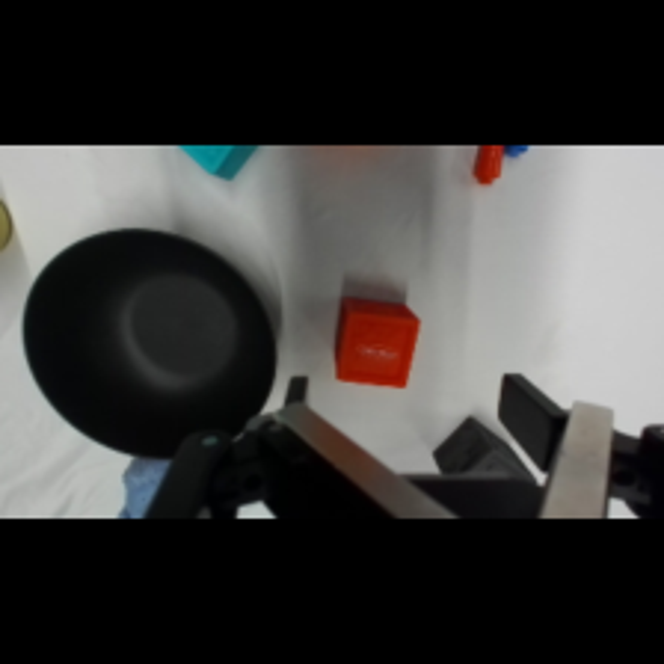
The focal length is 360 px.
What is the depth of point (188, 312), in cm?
31.0
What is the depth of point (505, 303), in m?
0.321
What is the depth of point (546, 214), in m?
0.300
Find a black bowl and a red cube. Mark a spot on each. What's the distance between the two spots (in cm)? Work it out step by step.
Black bowl: at (143, 342), depth: about 31.4 cm
Red cube: at (377, 342), depth: about 27.5 cm
Offset across the image: about 20.0 cm
Depth offset = 31.4 - 27.5 = 3.9 cm
Straight-line distance = sqrt(offset across the image^2 + depth offset^2) = sqrt(20.0^2 + 3.9^2) = 20.4 cm
